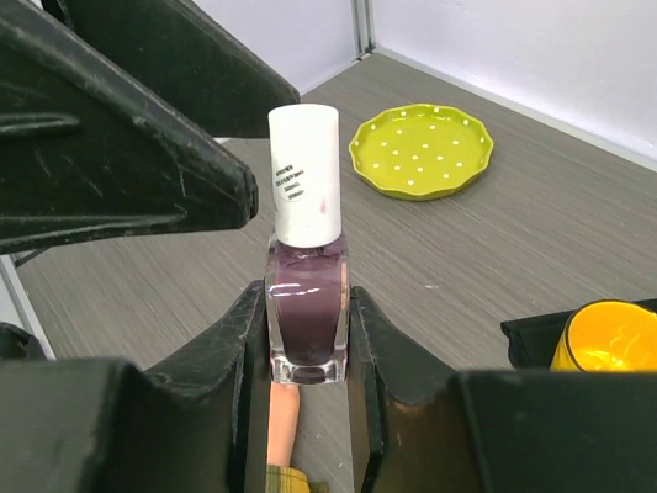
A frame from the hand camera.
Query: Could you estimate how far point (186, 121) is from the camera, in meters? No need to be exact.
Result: 0.09 meters.
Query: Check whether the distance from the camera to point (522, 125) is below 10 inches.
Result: No.
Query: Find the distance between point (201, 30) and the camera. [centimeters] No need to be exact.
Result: 14 centimeters.
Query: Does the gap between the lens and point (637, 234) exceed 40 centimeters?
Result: Yes.
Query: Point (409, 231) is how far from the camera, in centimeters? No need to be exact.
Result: 61 centimeters.
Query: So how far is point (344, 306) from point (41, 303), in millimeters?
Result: 632 millimeters.
